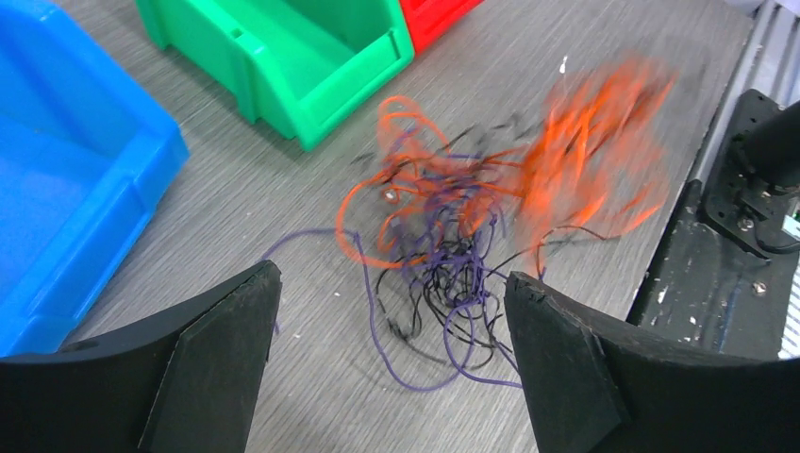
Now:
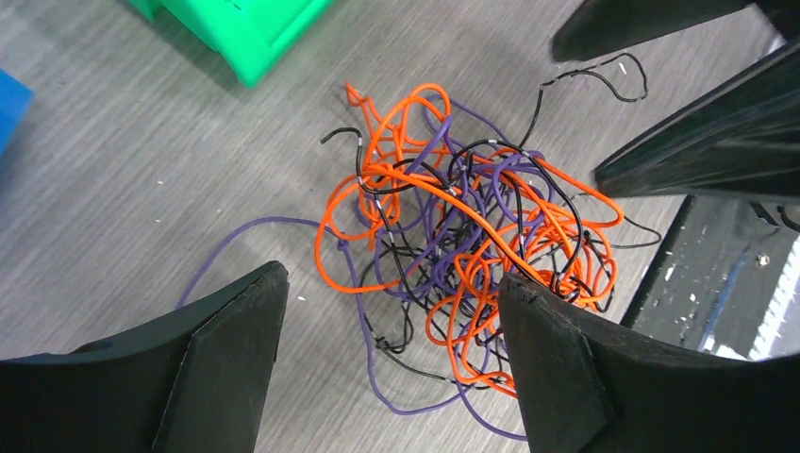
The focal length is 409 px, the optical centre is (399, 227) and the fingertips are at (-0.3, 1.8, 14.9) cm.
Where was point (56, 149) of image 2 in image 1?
[192, 194]
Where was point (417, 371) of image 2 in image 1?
[429, 357]
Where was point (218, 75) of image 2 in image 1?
[289, 152]
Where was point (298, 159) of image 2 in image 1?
[337, 201]
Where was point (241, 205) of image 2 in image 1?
[298, 228]
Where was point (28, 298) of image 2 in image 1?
[162, 280]
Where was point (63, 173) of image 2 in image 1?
[193, 207]
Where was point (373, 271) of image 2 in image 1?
[391, 276]
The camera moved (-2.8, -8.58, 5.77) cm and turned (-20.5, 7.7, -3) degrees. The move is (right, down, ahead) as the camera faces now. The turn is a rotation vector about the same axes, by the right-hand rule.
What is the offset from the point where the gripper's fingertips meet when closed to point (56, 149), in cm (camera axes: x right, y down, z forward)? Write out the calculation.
Match in image 1: (192, 194)
Lens distortion: small
With the camera's turn undone = (192, 194) rotated by (20.5, -7.7, 3) degrees = (95, 9)
Disparity in y = 9 − 149 = -140 px
Pixels from centre = 9 − 227 = -218 px
Depth = (focal length × move down − pixels from centre × move ahead) ÷ disparity = (409 × (-8.58) − (-218) × 5.77) ÷ (-140) = (-3509.22 − (-1257.86)) ÷ (-140) = -2251.36 ÷ (-140) = 16.1 cm
Right of the camera ≈ -13.7 cm
Down from the camera ≈ -3.1 cm
From the fingertips = (right, down, depth) − fingertips = (-13.7, -3.1, 16.1) − (-0.3, 1.8, 14.9) = (-13.4, -4.9, 1.2) cm
Between the fingers? no
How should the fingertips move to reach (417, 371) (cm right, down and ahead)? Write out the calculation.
Match in image 1: (429, 357)
Lens distortion: small
With the camera's turn undone = (429, 357) rotated by (20.5, -7.7, 3) degrees = (371, 206)
Disparity in y = 206 − 371 = -165 px
Pixels from centre = 206 − 227 = -21 px
Depth = (focal length × move down − pixels from centre × move ahead) ÷ disparity = (409 × (-8.58) − (-21) × 5.77) ÷ (-165) = (-3509.22 − (-121.17)) ÷ (-165) = -3388.05 ÷ (-165) = 20.5 cm
Right of the camera = (x − centre x) × depth ÷ focal length = (417 − 399) × 20.5 ÷ 409 = 0.9 cm
Down from the camera = (y − centre y) × depth ÷ focal length = (371 − 227) × 20.5 ÷ 409 = 7.2 cm
From the fingertips = (right, down, depth) − fingertips = (0.9, 7.2, 20.5) − (-0.3, 1.8, 14.9) = (1.2, 5.4, 5.6) cm
Between the fingers? no
